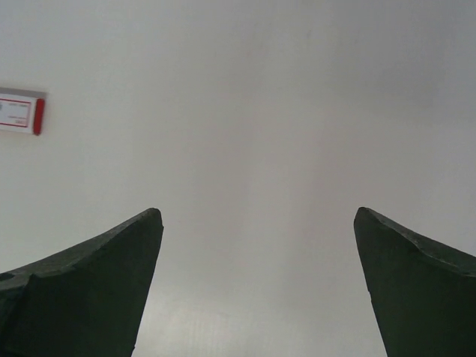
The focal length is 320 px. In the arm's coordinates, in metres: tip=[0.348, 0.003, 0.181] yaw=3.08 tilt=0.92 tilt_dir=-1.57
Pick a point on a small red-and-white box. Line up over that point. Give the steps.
Small red-and-white box: at (7, 112)
Spot straight below the gripper: (273, 198)
Gap right in the picture ≈ -0.282 m
Gap up in the picture ≈ 0.090 m
Picture right, in the arm's axes = (cos(yaw), sin(yaw)) = (cos(3.08), sin(3.08)) = (-0.998, 0.062)
Picture up, in the arm's axes = (-sin(yaw), cos(yaw)) = (-0.062, -0.998)
Move = gap right * picture right + gap up * picture up = -0.282 * (-0.998, 0.062) + 0.090 * (-0.062, -0.998) = (0.276, -0.107) m
Target = tip + move = (0.348, 0.003) + (0.276, -0.107) = (0.624, -0.104) m
Distance to move = sqrt(0.276^2 + (-0.107)^2) = 0.296 m
Lined up already (within 0.02 m)? 0.296 >= 0.02, so no
